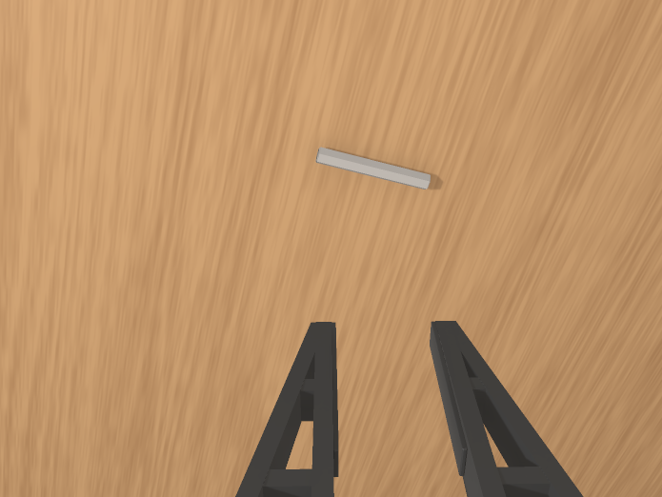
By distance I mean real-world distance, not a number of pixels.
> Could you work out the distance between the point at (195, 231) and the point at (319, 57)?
7.8 centimetres
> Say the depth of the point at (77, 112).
22.0 centimetres
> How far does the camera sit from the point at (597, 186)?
23.5 centimetres
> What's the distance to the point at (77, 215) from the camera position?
23.9 centimetres
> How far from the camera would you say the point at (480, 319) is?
26.3 centimetres
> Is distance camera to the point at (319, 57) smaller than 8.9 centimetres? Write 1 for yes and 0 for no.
0
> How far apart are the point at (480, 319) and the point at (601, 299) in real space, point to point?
4.7 centimetres
